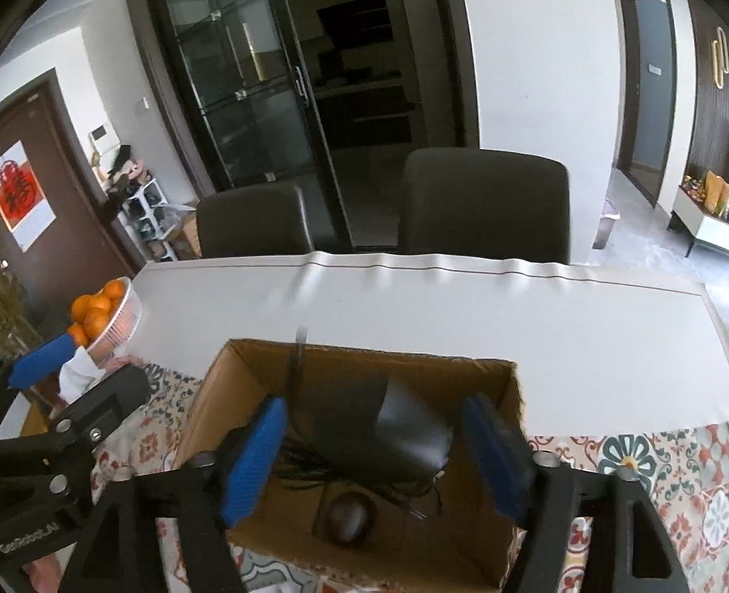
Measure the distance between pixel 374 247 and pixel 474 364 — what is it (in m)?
1.64

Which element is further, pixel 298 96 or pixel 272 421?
pixel 298 96

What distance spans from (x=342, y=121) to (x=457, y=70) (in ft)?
7.44

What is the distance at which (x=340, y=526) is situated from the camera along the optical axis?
0.22 meters

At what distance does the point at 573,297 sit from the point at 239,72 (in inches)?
64.71

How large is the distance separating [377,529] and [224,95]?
179.4 centimetres

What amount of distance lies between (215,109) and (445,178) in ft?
4.71

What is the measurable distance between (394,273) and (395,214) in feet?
5.29

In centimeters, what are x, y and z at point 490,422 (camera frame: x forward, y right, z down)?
(8.6, 4.0, 4.0)

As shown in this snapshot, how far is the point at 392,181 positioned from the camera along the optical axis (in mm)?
2418

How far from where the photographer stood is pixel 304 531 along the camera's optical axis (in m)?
0.24

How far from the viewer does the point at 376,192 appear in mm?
2312

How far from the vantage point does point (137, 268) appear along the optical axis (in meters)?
1.77

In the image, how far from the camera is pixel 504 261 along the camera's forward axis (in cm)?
46.7

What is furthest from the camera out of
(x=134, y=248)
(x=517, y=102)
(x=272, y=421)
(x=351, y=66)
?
(x=351, y=66)

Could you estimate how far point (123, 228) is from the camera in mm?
1582

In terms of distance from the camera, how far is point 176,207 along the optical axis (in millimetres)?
1585

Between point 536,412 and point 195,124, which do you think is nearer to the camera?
point 536,412

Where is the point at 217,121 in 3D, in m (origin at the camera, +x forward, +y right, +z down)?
(1.351, -0.813, -0.983)

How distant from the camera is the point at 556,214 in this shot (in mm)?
527

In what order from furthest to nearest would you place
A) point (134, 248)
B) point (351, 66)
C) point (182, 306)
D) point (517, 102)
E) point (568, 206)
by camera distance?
point (351, 66) → point (134, 248) → point (517, 102) → point (182, 306) → point (568, 206)

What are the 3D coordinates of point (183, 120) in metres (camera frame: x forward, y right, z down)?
(1.314, -1.034, -1.030)

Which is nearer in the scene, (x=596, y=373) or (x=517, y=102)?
(x=596, y=373)
